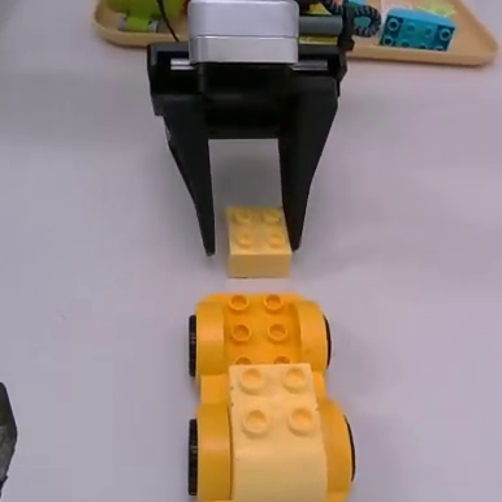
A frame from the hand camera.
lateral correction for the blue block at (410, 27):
Right
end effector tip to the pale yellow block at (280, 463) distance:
8.9 cm
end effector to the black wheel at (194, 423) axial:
6.6 cm
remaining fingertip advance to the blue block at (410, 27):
42.0 cm
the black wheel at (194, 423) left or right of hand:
Left
